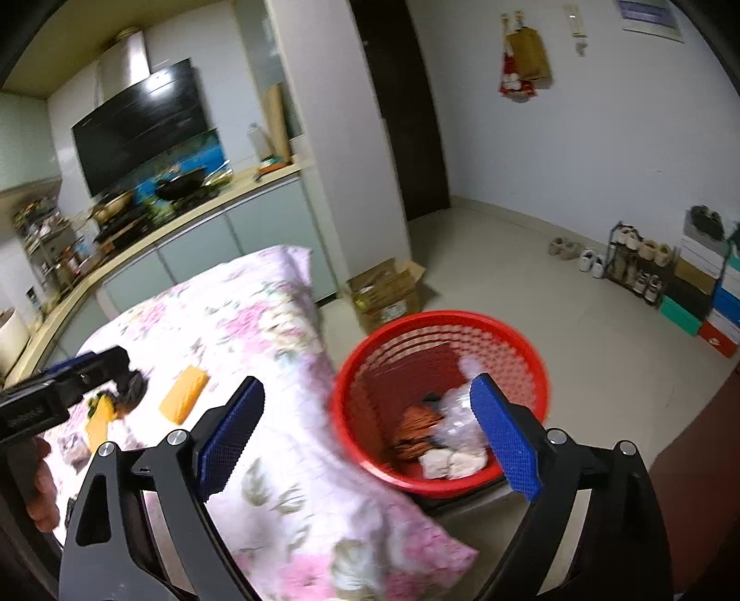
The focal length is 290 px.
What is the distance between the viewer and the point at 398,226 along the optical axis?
124.9 cm

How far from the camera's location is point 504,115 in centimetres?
145.8

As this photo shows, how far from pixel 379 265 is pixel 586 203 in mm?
1367

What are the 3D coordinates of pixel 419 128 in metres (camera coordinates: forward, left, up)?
(1.950, -0.415, 1.403)

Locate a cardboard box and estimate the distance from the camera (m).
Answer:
[386,291], 1.179 m

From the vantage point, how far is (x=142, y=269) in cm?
100.1

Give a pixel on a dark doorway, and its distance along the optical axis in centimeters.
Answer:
(407,116), 186.0 centimeters

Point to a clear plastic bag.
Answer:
(456, 419)

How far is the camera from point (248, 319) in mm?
378

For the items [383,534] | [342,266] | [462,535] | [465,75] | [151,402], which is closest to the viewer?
[383,534]

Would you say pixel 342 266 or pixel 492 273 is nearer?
pixel 342 266

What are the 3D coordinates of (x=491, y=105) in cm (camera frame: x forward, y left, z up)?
(148.6, -86.5, 137.8)

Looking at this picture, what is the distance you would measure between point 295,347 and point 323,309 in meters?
1.240

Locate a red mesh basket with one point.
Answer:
(370,370)

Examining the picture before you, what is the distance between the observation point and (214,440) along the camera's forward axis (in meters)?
0.070

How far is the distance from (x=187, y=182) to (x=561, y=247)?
209.8 cm

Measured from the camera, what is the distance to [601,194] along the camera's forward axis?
116.2 cm

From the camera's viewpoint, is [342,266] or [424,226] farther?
[424,226]

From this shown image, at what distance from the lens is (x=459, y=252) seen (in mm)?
1733

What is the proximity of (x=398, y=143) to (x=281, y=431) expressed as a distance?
7.279 ft

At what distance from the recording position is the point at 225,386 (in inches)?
11.13
